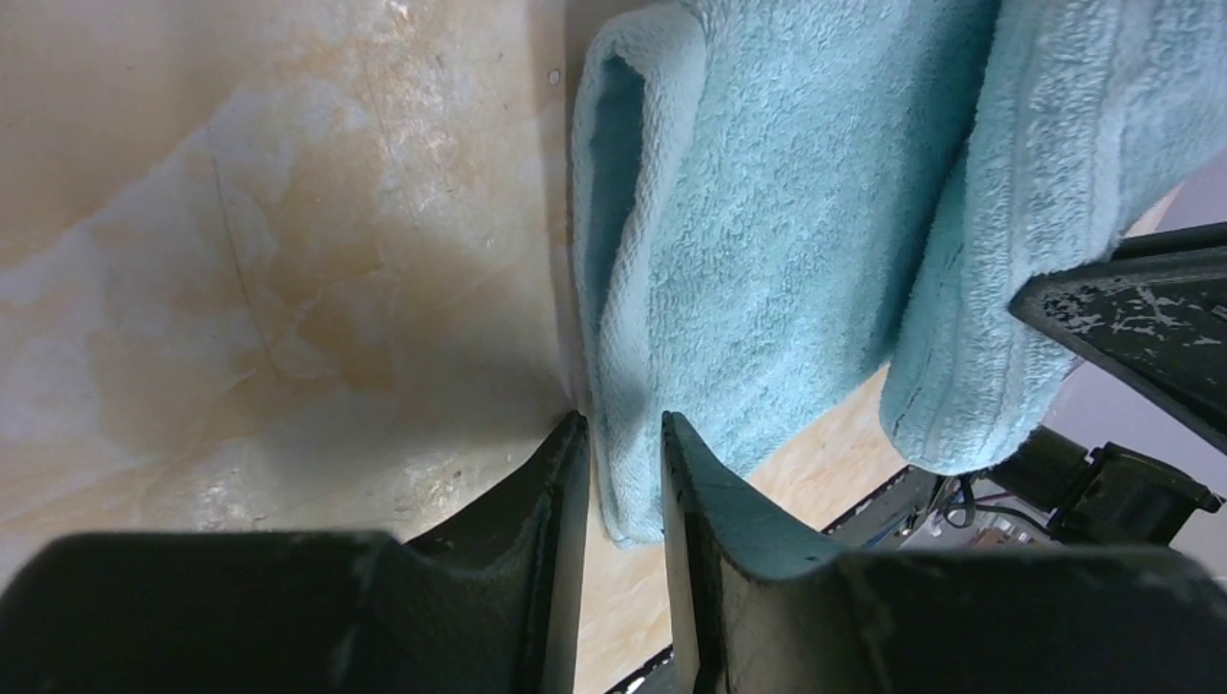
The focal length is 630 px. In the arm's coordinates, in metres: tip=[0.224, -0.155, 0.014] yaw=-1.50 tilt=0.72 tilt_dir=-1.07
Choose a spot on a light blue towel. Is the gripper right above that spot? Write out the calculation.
Light blue towel: pixel (777, 112)
Spot straight below the gripper: (623, 428)
Offset right in the picture ~ 0.035 m
Offset up in the picture ~ 0.070 m
Picture right, in the arm's axes = (cos(yaw), sin(yaw)) = (cos(-1.50), sin(-1.50)) = (0.071, -0.997)
Picture up, in the arm's axes = (-sin(yaw), cos(yaw)) = (0.997, 0.071)
Move = offset right * picture right + offset up * picture up = 0.035 * (0.071, -0.997) + 0.070 * (0.997, 0.071) = (0.072, -0.030) m
Target = tip + move = (0.224, -0.155) + (0.072, -0.030) = (0.296, -0.185) m
Distance to move = sqrt(0.072**2 + (-0.030)**2) = 0.078 m
Lined up (within 0.02 m)? 0.078 >= 0.02, so no
